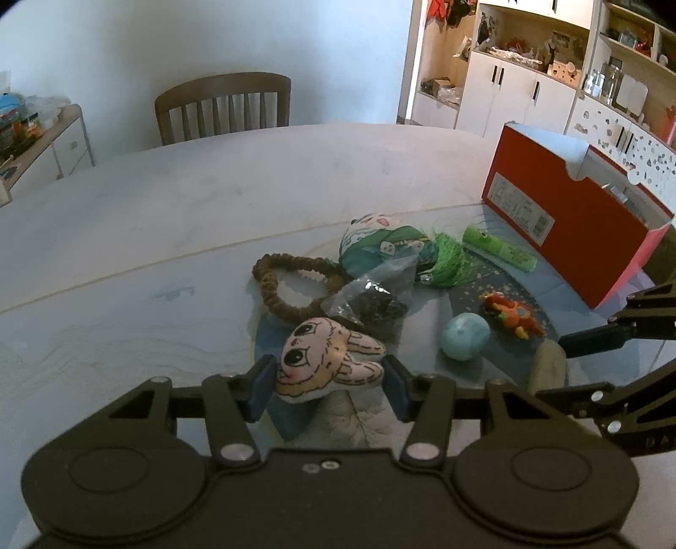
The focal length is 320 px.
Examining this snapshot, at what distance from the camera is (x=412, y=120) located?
2813 mm

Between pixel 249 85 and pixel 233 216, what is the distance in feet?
2.738

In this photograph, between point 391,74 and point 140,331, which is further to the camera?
point 391,74

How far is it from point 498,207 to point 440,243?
0.448 ft

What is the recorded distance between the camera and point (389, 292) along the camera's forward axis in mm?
193

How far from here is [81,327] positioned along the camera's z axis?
19.7 centimetres

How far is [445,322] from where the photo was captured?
0.228m

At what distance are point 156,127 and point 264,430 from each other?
45.82 inches

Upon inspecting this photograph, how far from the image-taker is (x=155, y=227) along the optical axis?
0.287 meters

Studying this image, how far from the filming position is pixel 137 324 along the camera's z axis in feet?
0.677

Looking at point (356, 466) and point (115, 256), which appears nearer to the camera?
point (356, 466)

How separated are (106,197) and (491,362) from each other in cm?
46.7

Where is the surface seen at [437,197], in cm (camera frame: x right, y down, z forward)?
(12.8, -11.3, 36.1)

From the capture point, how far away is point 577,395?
5.00 inches

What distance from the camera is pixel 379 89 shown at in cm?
115.0

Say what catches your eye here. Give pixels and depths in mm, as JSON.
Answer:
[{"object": "patterned table", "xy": [169, 211], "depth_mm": 307}, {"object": "pink bunny plush", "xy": [330, 363], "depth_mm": 149}]

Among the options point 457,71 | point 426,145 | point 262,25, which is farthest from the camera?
point 457,71

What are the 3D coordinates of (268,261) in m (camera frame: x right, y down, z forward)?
(-0.050, -0.022, 0.246)
